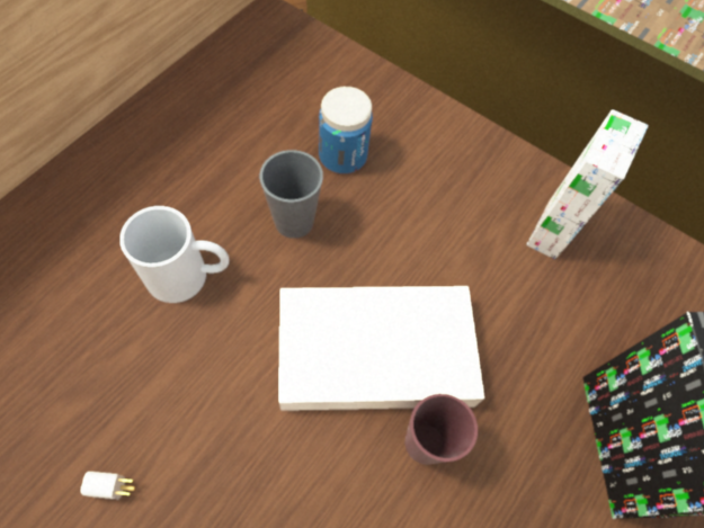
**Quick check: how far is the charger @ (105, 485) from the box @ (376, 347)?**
about 32.2 cm

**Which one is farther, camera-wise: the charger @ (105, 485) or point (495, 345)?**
point (495, 345)

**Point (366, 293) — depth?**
about 65.9 cm

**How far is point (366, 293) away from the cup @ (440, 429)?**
about 17.7 cm

